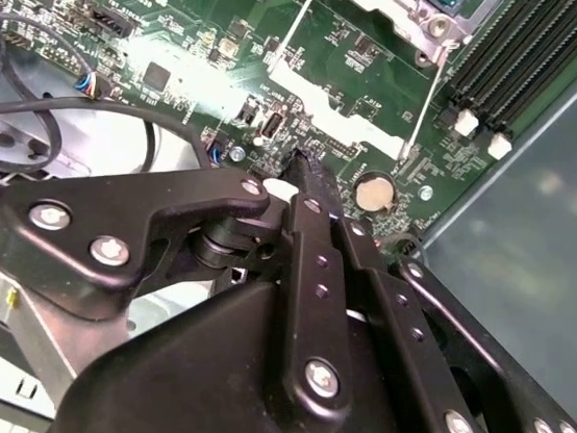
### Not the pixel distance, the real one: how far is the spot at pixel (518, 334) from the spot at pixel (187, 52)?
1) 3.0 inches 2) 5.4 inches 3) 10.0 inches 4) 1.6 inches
3

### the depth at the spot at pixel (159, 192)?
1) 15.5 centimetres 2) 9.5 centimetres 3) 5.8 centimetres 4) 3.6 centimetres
2

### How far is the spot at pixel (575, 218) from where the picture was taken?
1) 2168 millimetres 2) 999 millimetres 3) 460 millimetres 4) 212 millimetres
4

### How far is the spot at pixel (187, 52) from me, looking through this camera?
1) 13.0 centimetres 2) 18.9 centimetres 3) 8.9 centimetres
2

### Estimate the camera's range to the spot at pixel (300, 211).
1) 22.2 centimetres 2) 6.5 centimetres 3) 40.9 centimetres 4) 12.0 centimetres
4

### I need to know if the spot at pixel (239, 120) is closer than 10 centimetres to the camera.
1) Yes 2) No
2

